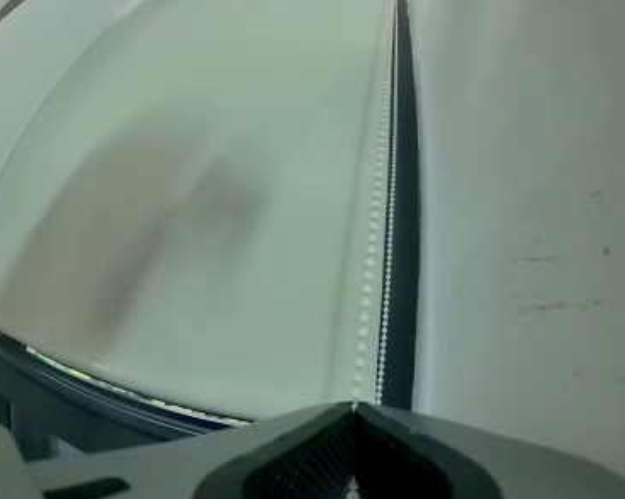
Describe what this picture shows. A gripper's fingers are closed at the lower end of a beaded chain hanging beside a pale roller blind, which covers a dark-framed window next to a scuffed white wall.
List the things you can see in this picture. Roller blind, beaded chain, dark window frame, scuffed wall, gripper
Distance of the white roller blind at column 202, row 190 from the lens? 25.7 centimeters
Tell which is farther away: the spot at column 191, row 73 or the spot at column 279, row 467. The spot at column 191, row 73
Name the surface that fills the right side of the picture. A white wall with dark scuff marks
